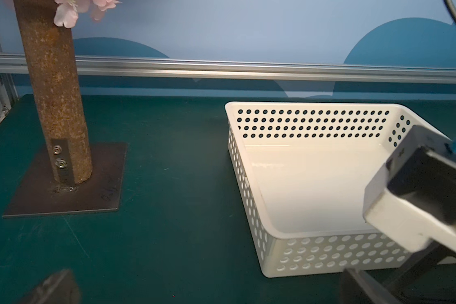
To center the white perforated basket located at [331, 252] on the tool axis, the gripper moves 13 centimeters right and 15 centimeters down.
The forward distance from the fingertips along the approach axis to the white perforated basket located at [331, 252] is 13 centimeters.
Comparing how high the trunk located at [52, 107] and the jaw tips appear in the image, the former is higher.
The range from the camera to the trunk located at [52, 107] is 32 centimeters.
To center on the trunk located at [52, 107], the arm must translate left.
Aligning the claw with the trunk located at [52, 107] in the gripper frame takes 18 centimeters left and 5 centimeters down.
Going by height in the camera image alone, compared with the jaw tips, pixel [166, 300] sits lower.
